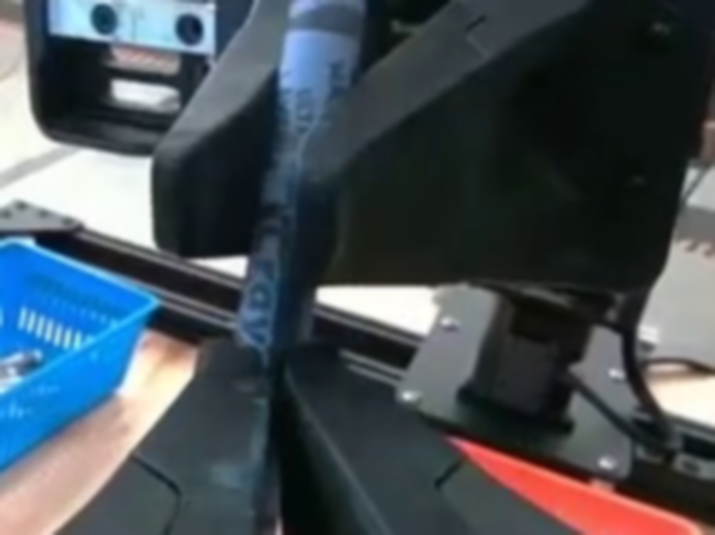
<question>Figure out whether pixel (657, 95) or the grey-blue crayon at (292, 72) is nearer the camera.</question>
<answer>the grey-blue crayon at (292, 72)</answer>
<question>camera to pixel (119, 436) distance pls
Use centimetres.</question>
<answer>50.2 centimeters</answer>
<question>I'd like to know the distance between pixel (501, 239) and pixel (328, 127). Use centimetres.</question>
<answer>4.0 centimeters</answer>
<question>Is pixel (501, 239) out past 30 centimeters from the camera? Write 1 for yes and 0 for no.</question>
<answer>0</answer>
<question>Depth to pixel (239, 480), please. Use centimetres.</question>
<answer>7.1 centimeters</answer>
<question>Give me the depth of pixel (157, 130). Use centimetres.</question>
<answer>19.8 centimeters</answer>
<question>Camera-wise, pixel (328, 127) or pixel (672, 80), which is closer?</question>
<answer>pixel (328, 127)</answer>
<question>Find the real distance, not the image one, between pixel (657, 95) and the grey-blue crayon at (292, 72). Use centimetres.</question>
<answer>5.6 centimeters</answer>
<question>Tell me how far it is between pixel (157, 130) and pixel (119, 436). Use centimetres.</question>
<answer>33.8 centimeters</answer>
